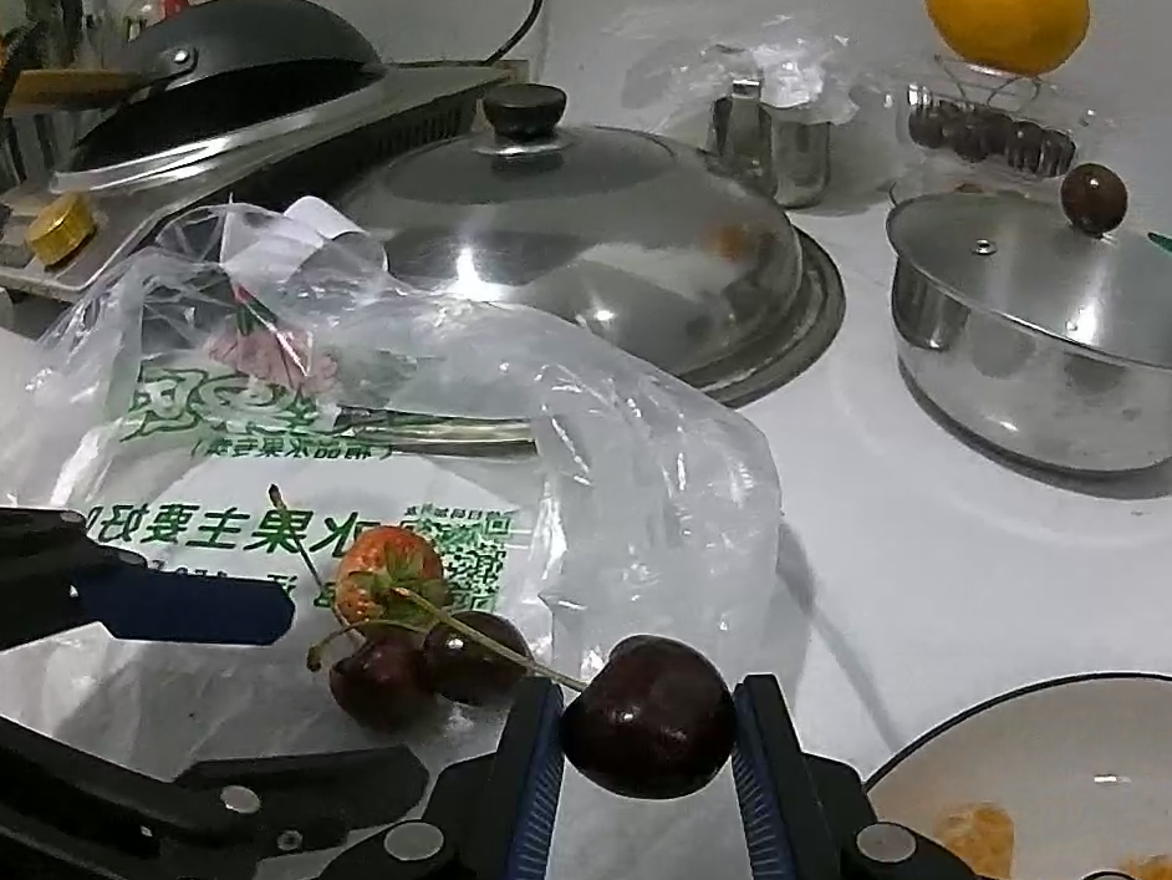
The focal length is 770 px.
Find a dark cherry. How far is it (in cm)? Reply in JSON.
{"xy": [648, 733], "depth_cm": 11.0}
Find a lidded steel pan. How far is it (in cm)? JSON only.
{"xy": [1061, 341], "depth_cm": 22.6}
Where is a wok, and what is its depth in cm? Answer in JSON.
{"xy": [232, 55], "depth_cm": 45.0}
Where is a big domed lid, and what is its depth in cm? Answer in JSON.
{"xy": [589, 262], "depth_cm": 31.2}
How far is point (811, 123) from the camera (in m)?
0.444
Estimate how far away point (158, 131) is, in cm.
40.2
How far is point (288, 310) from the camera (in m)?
0.266
